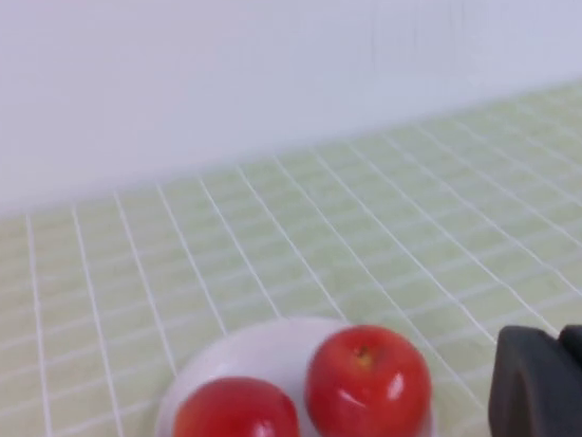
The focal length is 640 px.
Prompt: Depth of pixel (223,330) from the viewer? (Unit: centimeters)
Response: 53.1

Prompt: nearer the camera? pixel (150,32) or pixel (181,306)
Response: pixel (181,306)

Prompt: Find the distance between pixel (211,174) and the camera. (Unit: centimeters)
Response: 76.3

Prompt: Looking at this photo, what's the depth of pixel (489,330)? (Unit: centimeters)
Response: 50.5

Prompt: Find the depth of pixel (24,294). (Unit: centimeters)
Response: 59.9

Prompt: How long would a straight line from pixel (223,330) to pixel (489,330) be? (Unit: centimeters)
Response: 21.6

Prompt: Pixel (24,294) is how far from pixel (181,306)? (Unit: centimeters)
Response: 15.4

